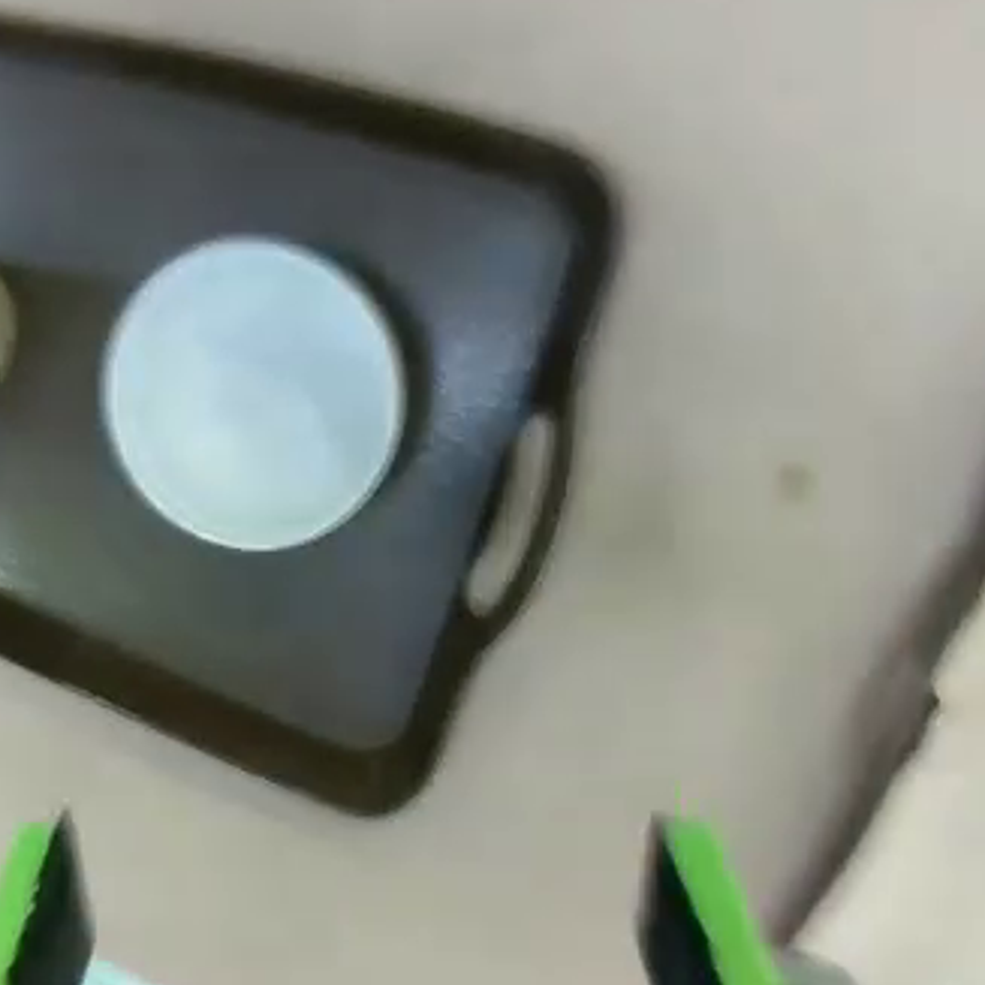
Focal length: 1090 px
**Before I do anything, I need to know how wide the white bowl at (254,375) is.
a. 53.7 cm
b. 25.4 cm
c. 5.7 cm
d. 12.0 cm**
d.

